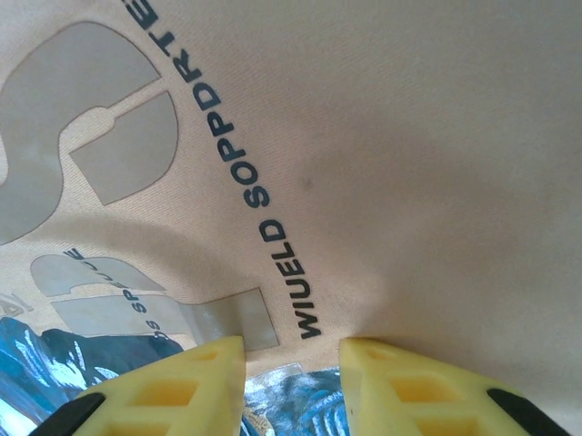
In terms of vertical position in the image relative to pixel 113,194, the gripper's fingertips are further down.
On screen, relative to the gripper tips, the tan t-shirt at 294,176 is higher.
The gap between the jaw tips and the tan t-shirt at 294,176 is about 1.9 inches.
